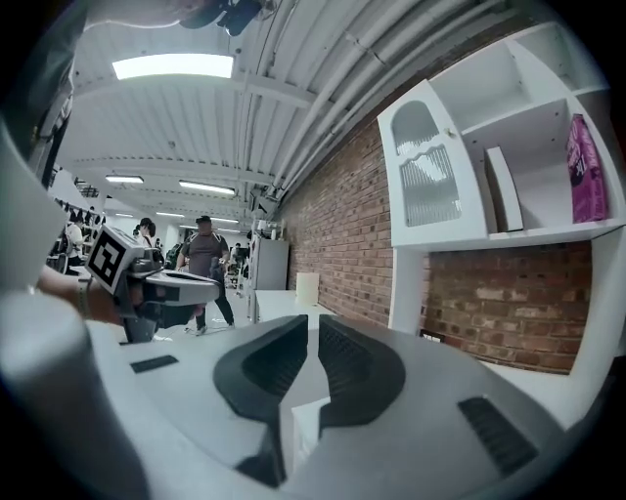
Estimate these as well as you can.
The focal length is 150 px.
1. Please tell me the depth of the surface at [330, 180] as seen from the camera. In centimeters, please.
The depth is 156.1cm.
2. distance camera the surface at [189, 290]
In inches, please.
The surface at [189, 290] sits about 6.2in away.
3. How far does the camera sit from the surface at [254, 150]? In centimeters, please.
The camera is 214.9cm from the surface at [254, 150].
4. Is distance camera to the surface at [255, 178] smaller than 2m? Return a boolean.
false
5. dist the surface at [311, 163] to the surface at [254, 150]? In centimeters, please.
Straight line: 107.0cm.
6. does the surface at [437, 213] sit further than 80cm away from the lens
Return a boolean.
false
